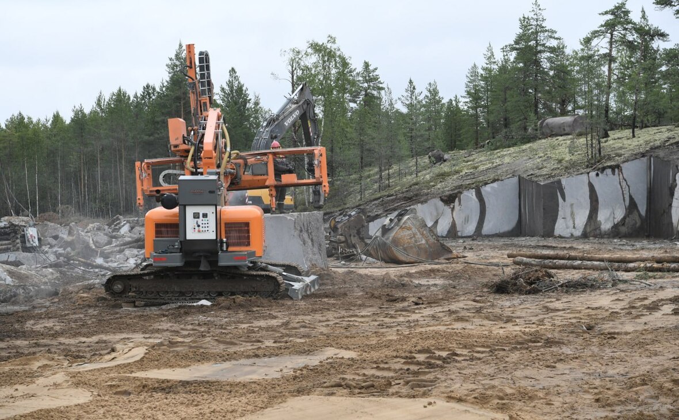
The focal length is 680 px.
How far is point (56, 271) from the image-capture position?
57.2 feet

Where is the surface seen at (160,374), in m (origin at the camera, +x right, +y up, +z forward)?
(-1.53, -1.41, 5.85)

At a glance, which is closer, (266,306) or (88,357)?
(88,357)

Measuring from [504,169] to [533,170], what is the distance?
6.19 ft

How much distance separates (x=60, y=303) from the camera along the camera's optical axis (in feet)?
39.4

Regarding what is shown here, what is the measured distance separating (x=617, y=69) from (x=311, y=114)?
37.1m

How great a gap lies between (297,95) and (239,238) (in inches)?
295

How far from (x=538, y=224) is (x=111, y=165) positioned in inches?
1579

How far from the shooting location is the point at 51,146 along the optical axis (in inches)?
2293

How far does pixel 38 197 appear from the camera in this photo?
188 feet

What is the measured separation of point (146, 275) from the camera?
11391 mm

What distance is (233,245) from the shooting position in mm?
11078

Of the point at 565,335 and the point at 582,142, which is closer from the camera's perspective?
the point at 565,335

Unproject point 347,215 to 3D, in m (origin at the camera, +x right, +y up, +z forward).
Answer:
(0.26, -0.18, 22.73)

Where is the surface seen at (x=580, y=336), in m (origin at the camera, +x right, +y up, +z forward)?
(2.48, -1.30, 7.05)

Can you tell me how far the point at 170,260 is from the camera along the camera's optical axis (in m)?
10.9

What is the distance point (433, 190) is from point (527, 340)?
22.5 metres

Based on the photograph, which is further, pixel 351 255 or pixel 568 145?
pixel 568 145

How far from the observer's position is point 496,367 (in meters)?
5.74

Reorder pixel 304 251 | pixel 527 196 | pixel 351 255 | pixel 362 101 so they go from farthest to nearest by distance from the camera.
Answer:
pixel 362 101 → pixel 527 196 → pixel 351 255 → pixel 304 251

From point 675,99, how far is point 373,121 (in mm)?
15747

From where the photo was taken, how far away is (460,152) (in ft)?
142

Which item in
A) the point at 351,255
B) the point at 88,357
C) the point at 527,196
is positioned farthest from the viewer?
the point at 527,196
